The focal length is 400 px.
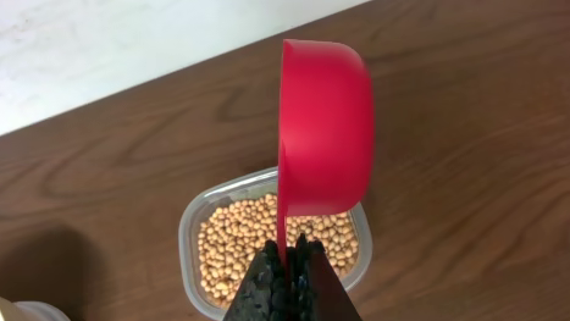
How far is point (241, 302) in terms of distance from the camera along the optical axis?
0.07 metres

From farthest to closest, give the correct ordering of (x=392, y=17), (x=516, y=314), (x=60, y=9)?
(x=392, y=17) > (x=60, y=9) > (x=516, y=314)

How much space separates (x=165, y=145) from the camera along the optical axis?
1.578 ft

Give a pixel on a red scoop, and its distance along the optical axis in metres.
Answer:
(322, 122), 0.091 metres

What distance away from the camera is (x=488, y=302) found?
1.155ft

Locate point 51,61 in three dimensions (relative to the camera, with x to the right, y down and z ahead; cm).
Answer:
(-27.5, -11.7, 45.5)

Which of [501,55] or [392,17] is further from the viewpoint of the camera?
[392,17]

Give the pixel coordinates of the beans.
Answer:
[247,245]

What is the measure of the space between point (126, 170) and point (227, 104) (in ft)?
0.48

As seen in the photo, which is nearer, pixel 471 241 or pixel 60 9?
pixel 471 241

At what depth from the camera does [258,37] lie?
0.52m

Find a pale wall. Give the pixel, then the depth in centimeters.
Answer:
(137,6), 42.5 centimeters

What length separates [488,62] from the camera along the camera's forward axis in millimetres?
445

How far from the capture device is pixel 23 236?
1.531ft

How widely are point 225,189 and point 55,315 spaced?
8.63 inches

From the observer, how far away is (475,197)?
0.39m

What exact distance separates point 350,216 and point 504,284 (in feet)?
0.50

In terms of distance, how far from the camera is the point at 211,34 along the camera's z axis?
0.49 metres

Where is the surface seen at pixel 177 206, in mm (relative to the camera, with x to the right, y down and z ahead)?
(-120, 51, 445)

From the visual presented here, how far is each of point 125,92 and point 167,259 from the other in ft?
0.79
